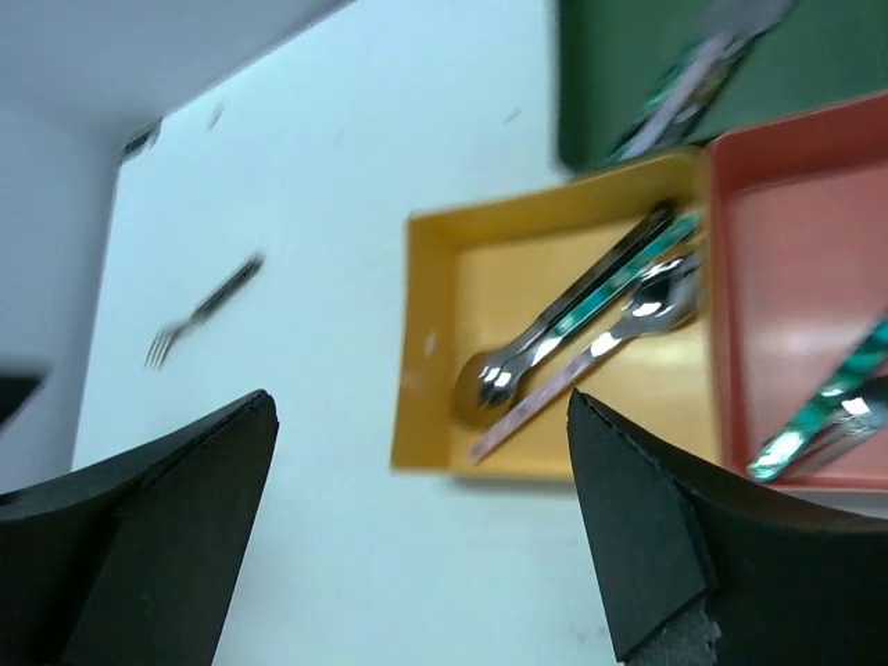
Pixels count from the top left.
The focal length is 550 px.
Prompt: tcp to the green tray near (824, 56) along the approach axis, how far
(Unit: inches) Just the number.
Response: 9.9

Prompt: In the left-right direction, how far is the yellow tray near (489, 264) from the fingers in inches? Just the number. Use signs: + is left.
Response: -1.6

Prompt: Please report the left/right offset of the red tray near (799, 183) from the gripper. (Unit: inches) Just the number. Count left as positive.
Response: -8.3

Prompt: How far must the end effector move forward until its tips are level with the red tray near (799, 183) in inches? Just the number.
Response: 7.4

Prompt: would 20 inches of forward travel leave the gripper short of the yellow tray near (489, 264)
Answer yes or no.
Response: No.

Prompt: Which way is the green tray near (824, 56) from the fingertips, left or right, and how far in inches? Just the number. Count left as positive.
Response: -9.1

